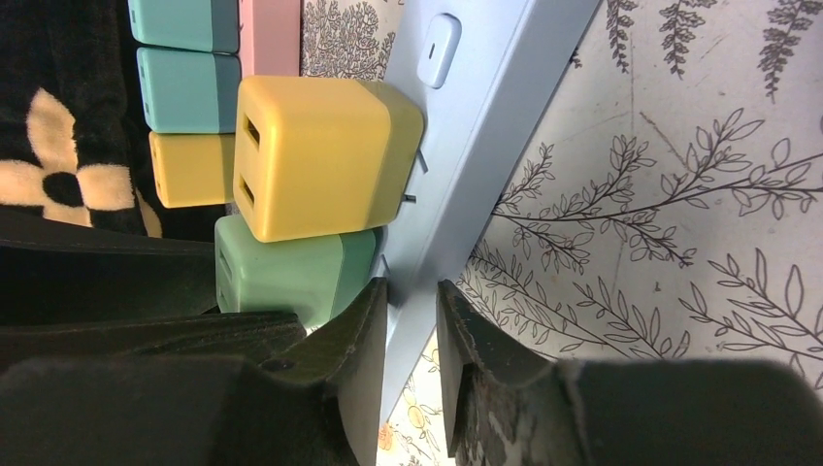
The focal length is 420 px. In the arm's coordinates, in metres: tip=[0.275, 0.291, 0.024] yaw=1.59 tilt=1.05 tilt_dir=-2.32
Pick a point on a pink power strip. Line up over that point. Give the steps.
Pink power strip: at (276, 63)
Where the gripper would land: (413, 289)
Gap right in the picture ≈ -0.120 m
Gap up in the picture ≈ 0.091 m
Picture right, in the arm's axes = (cos(yaw), sin(yaw)) = (cos(1.59), sin(1.59)) = (-0.019, 1.000)
Picture up, in the arm's axes = (-sin(yaw), cos(yaw)) = (-1.000, -0.019)
Move = gap right × picture right + gap up × picture up = -0.120 × (-0.019, 1.000) + 0.091 × (-1.000, -0.019) = (-0.089, -0.122) m
New position = tip + move = (0.275, 0.291) + (-0.089, -0.122) = (0.186, 0.169) m
Length of the move = √((-0.089)² + (-0.122)²) = 0.151 m
Lined up before moving (within 0.02 m)? 0.151 ≥ 0.02, so no
